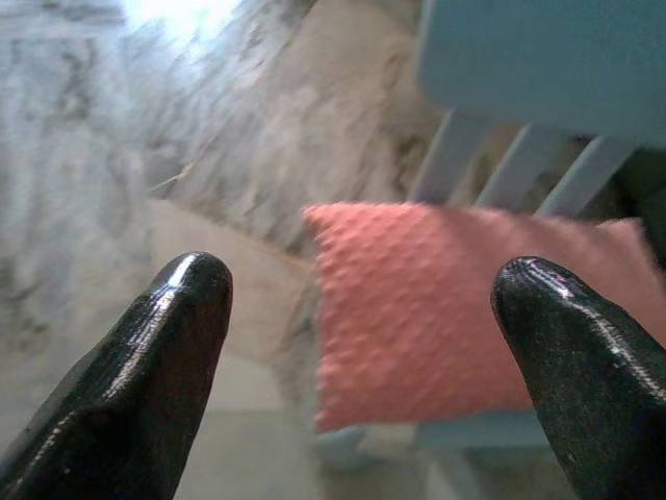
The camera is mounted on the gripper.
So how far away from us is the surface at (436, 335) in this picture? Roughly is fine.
0.40 m.
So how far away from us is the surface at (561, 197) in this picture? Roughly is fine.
0.53 m.
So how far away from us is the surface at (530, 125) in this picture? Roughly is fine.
0.44 m.
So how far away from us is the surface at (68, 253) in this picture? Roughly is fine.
0.73 m.
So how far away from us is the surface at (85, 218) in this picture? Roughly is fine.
0.76 m.
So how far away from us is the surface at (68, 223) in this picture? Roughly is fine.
0.75 m.
